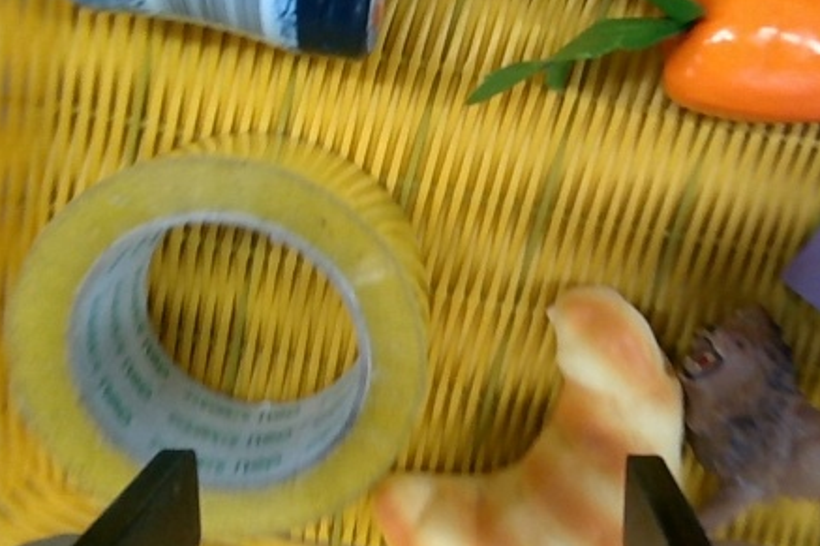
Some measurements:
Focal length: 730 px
- If this image loads line by line from the bottom up, which of the tape seen at (106, 393) or the striped croissant-shaped toy seen at (526, 533) appears on screen first?
= the striped croissant-shaped toy
- To stop the tape seen at (106, 393) from being pushed sideways into the striped croissant-shaped toy seen at (526, 533), which side of the tape seen at (106, 393) should a stopper go on, right or left, as the camera sees it?
= right
- If a hook dragged the tape seen at (106, 393) horizontally until it lined up with the picture's centre, would it move right or left?
= right
